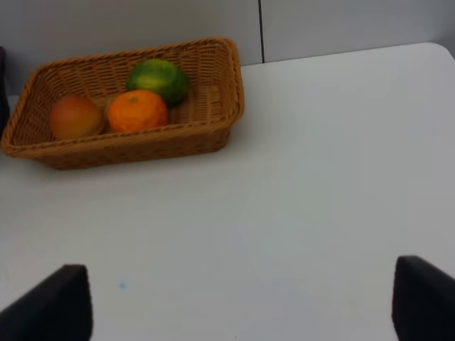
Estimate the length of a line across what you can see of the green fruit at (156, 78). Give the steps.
Actual size ~ 7.7 cm
Endpoints: (132, 70), (187, 90)
Size in the image = sqrt((187 - 132)**2 + (90 - 70)**2) = 59 px
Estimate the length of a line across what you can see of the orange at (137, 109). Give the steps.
Actual size ~ 7.2 cm
Endpoints: (108, 114), (166, 106)
Size in the image = sqrt((166 - 108)**2 + (114 - 106)**2) = 59 px
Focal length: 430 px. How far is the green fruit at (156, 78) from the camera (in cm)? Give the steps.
Distance = focal length * actual size / size in the image = 430 * 7.7 / 59 = 56.1 cm
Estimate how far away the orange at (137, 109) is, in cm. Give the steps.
Distance = focal length * actual size / size in the image = 430 * 7.2 / 59 = 52.5 cm
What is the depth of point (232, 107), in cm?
49.0
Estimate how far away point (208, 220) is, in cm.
47.7
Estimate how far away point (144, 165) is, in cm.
55.0
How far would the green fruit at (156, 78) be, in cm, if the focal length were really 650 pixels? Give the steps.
Distance = focal length * actual size / size in the image = 650 * 7.7 / 59 = 84.8 cm
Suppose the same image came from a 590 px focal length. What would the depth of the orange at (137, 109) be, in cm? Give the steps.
Distance = focal length * actual size / size in the image = 590 * 7.2 / 59 = 72.0 cm
